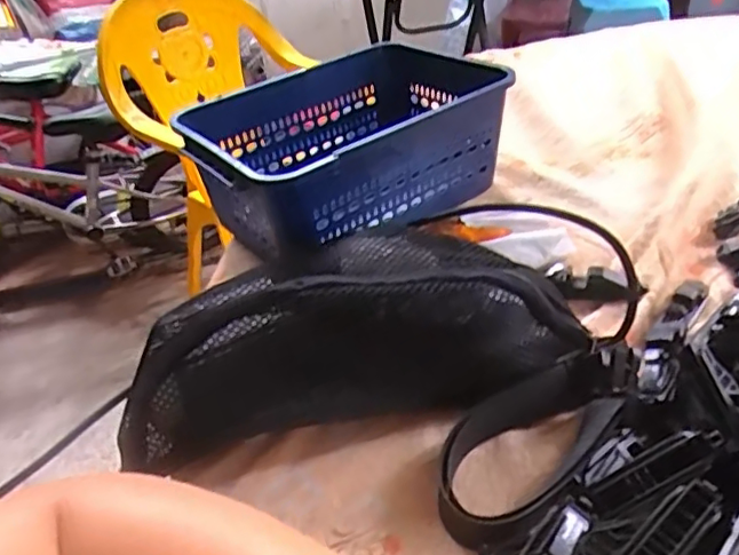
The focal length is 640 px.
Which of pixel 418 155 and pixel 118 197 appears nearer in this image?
pixel 418 155

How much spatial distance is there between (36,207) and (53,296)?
316mm

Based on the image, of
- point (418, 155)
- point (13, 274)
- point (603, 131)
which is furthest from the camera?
point (13, 274)

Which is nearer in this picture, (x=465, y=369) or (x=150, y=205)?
(x=465, y=369)

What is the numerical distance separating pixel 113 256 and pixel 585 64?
150.5cm

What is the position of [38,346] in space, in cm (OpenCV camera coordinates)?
(-89.3, 18.5, 172.0)

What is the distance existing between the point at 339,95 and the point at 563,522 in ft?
1.582

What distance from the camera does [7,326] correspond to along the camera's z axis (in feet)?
5.903

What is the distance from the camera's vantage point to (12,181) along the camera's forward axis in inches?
63.50

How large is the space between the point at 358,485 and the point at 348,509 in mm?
15

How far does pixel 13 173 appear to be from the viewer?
1.575 metres

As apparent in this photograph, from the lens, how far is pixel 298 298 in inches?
13.91

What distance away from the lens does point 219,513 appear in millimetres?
277

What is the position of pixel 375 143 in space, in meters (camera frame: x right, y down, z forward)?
(0.005, -0.097, 0.461)

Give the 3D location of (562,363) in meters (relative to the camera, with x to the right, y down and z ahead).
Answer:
(0.111, 0.049, 0.365)

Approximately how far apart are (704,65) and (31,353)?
1.663 meters

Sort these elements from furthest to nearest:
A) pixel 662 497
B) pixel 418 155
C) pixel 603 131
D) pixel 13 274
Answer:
pixel 13 274
pixel 603 131
pixel 418 155
pixel 662 497

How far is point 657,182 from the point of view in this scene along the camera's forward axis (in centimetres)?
56.2

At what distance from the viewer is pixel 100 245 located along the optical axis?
186.0 cm

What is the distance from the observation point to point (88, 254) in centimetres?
186.9

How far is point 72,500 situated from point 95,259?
5.708ft

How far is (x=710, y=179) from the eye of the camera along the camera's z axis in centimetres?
53.4

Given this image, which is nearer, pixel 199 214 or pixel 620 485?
pixel 620 485
